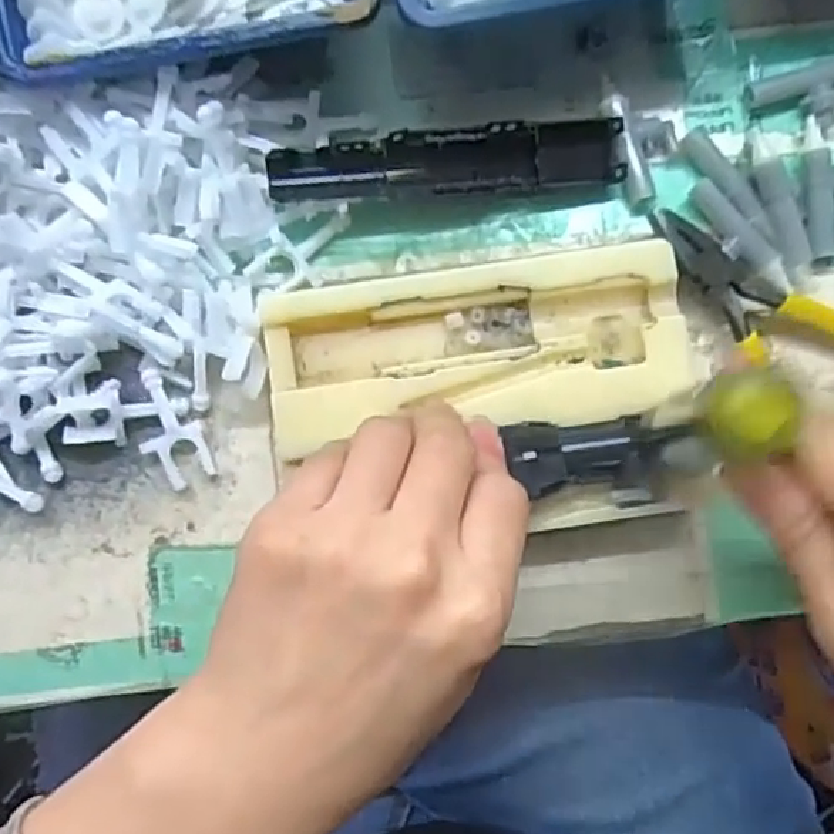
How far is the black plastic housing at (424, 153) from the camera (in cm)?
29.1
